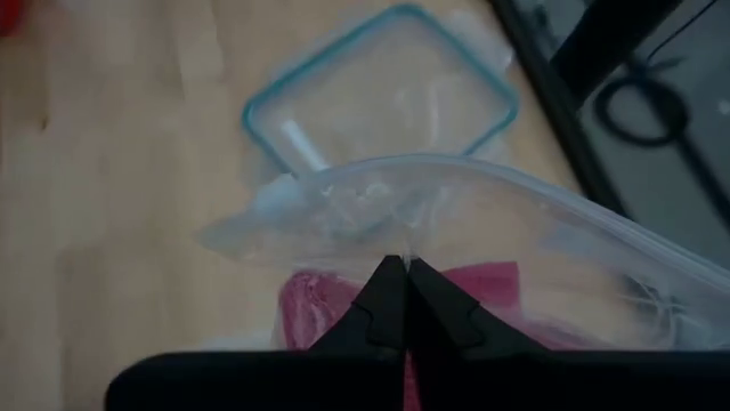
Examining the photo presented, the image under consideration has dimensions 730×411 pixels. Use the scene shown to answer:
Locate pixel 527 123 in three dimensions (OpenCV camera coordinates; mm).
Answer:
(161, -84, 372)

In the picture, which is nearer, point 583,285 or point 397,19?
point 583,285

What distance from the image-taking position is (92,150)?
35.0 centimetres

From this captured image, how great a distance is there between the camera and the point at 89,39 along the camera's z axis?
15.32 inches

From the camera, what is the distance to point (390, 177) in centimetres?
34.5

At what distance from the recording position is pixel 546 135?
0.369 m

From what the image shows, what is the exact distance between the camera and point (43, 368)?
0.954ft

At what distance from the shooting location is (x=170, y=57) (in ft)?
1.261

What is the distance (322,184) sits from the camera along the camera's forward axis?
1.121 feet

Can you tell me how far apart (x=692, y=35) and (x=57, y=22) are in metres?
2.101

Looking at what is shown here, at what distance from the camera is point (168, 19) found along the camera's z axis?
1.311 feet

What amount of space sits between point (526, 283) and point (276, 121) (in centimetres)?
27.4

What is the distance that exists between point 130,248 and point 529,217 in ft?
1.173

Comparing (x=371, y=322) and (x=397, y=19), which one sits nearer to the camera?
(x=371, y=322)

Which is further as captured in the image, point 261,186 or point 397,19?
point 397,19

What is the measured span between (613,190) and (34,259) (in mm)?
518

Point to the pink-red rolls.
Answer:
[309, 309]

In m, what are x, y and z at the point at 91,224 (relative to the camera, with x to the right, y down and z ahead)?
(-0.247, 0.015, 0.328)
